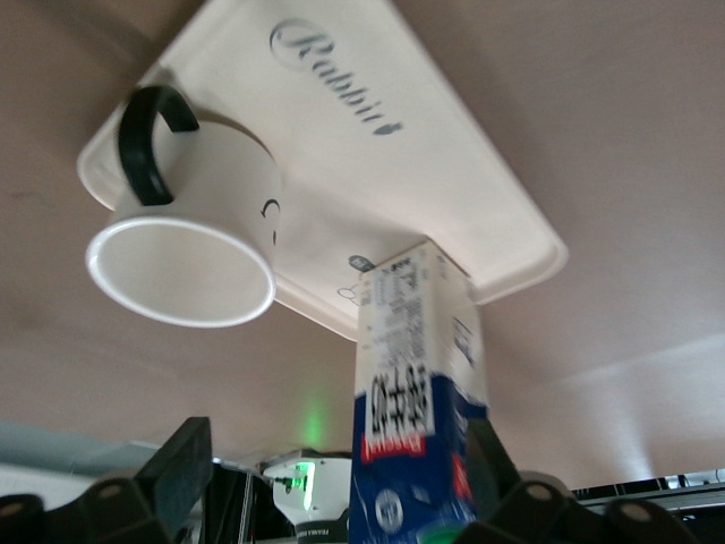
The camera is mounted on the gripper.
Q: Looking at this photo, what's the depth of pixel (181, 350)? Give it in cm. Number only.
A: 48.9
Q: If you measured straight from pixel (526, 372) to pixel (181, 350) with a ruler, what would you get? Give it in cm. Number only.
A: 41.4
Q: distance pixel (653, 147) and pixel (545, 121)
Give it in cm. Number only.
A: 7.9
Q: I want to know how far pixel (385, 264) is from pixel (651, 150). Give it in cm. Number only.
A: 20.0
